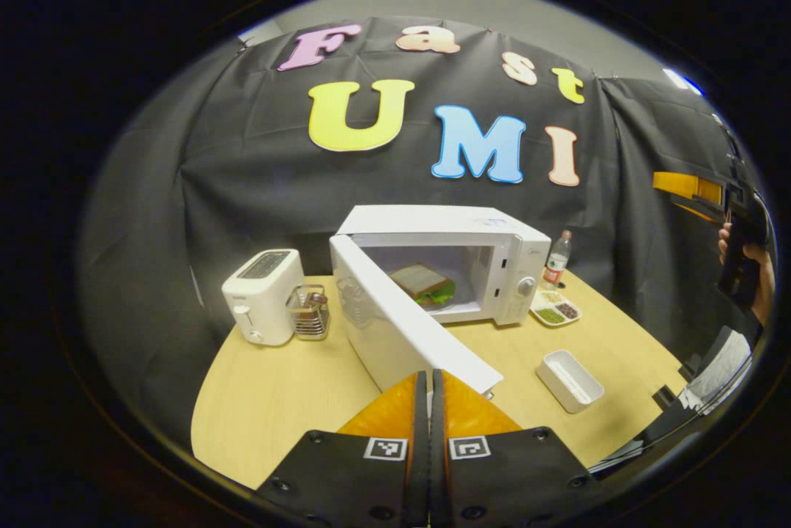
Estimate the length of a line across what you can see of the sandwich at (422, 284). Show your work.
Physical size: about 16.6 cm
Edge pixels: (396, 271), (449, 299)
Apparent size = sqrt((449 - 396)^2 + (299 - 271)^2) = 60 px
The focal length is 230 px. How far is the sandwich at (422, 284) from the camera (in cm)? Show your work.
Distance from the camera = focal length * physical size / apparent size = 230 * 16.6 / 60 = 63.6 cm
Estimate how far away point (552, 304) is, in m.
0.651
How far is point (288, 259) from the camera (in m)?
0.503
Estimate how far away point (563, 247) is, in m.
0.676
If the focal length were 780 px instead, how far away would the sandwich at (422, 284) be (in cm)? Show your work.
Distance from the camera = focal length * physical size / apparent size = 780 * 16.6 / 60 = 215.8 cm
